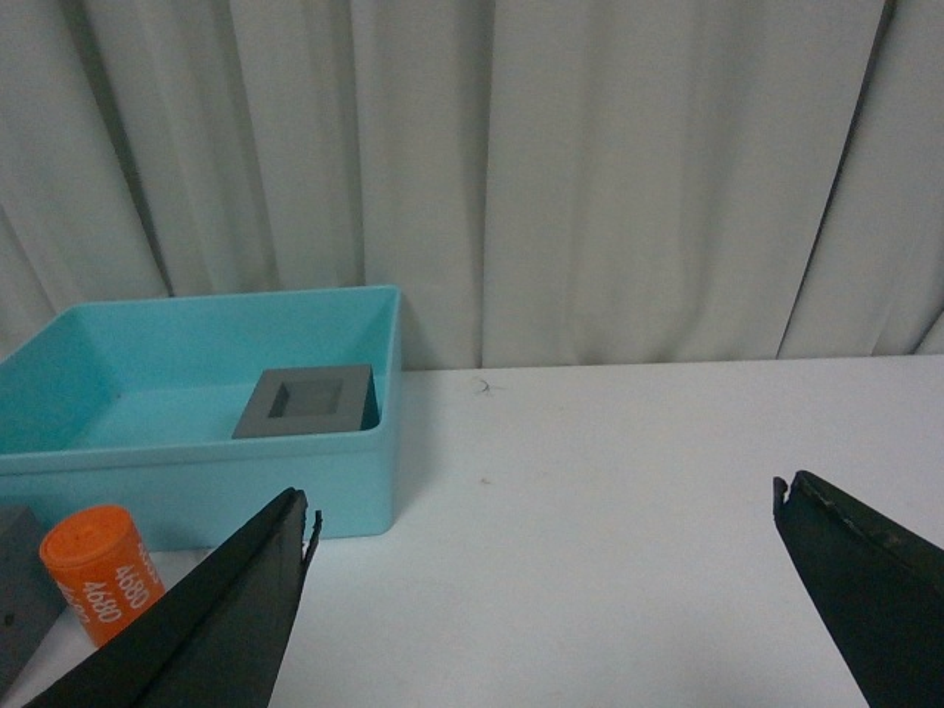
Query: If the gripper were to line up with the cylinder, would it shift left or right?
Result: left
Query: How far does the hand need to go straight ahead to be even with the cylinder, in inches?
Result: 5.6
